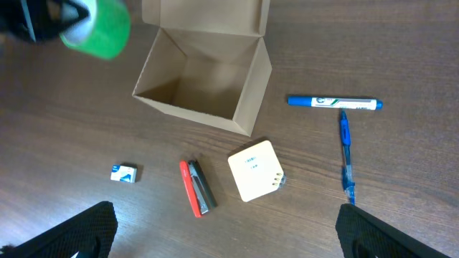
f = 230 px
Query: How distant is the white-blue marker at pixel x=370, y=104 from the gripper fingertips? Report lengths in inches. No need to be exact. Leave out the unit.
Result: 13
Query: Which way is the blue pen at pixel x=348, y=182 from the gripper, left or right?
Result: right
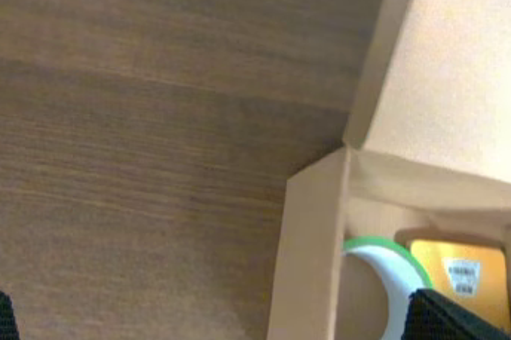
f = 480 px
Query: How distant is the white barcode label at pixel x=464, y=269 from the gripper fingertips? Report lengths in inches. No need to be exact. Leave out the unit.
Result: 13
